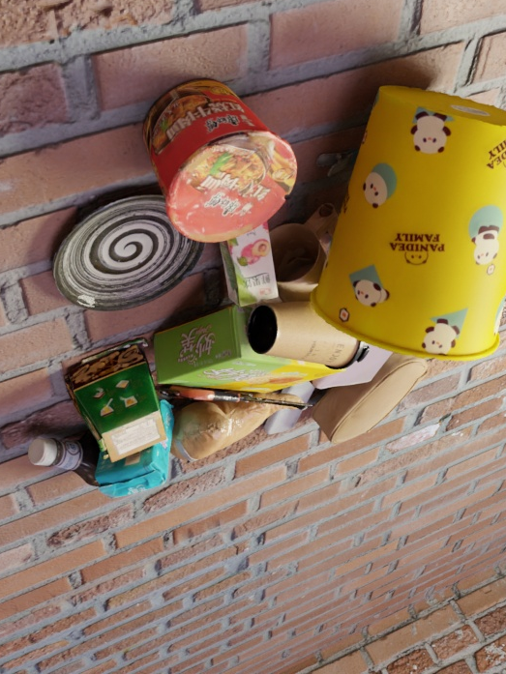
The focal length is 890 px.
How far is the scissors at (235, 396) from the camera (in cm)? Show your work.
Opposite edges: (159, 389), (309, 403)
True span parallel to the image plane ≈ 20.5 cm
Span in the image = √((309 − 159)² + (403 − 389)²) = 151 px
Depth = focal length × true span ÷ span in the image = 890 × 20.5 ÷ 151 = 120.8 cm
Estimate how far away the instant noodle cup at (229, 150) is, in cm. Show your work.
Opposite edges: (219, 81), (219, 242)
True span parallel to the image plane ≈ 16.1 cm
Span in the image = 242 − 81 = 161 px
Depth = focal length × true span ÷ span in the image = 890 × 16.1 ÷ 161 = 89.0 cm
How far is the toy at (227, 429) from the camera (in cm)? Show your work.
Opposite edges: (172, 452), (292, 395)
True span parallel to the image plane ≈ 19.7 cm
Span in the image = √((292 − 172)² + (452 − 395)²) = 133 px
Depth = focal length × true span ÷ span in the image = 890 × 19.7 ÷ 133 = 131.8 cm
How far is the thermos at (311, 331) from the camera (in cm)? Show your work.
Opposite edges: (247, 323), (362, 346)
True span parallel to the image plane ≈ 14.3 cm
Span in the image = √((362 − 247)² + (346 − 323)²) = 117 px
Depth = focal length × true span ÷ span in the image = 890 × 14.3 ÷ 117 = 108.8 cm
